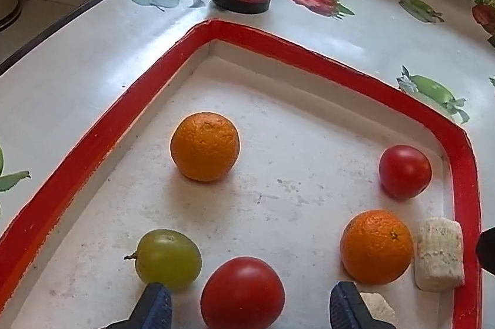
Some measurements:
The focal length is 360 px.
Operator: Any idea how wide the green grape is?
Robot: 1.1 inches
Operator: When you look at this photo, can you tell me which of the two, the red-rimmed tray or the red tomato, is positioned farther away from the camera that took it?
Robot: The red-rimmed tray
